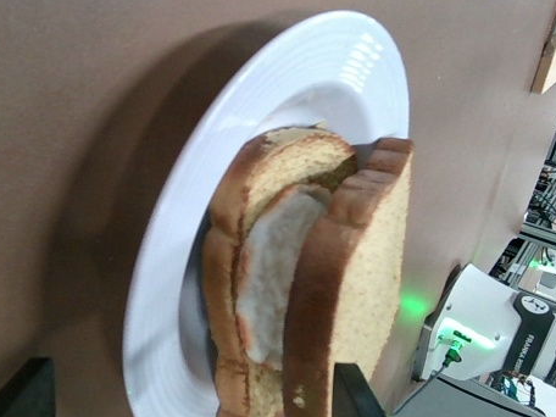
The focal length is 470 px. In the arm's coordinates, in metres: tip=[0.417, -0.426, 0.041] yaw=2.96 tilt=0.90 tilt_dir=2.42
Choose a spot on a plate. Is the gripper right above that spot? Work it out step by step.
Plate: at (333, 70)
Where the gripper would land: (158, 359)
Offset right in the picture: about 0.106 m
Offset up in the picture: about 0.088 m
Picture right, in the arm's axes = (cos(yaw), sin(yaw)) = (cos(2.96), sin(2.96)) = (-0.984, 0.181)
Picture up, in the arm's axes = (-sin(yaw), cos(yaw)) = (-0.181, -0.984)
Move = offset right * picture right + offset up * picture up = 0.106 * (-0.984, 0.181) + 0.088 * (-0.181, -0.984) = (-0.120, -0.067) m
Target = tip + move = (0.417, -0.426) + (-0.120, -0.067) = (0.297, -0.493) m
Distance to move = sqrt((-0.120)^2 + (-0.067)^2) = 0.137 m
Lined up (within 0.02 m)? 0.137 >= 0.02, so no
